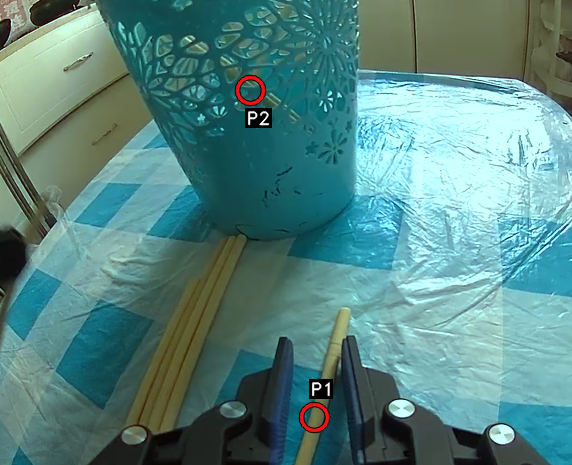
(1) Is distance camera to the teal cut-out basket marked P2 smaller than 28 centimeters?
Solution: Yep.
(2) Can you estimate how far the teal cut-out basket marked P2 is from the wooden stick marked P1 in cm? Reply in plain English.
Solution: The straight-line distance between the wooden stick marked P1 and the teal cut-out basket marked P2 is 12.7 centimeters.
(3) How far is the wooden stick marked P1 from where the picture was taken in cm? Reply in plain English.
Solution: The wooden stick marked P1 sits 10.6 centimeters from the camera.
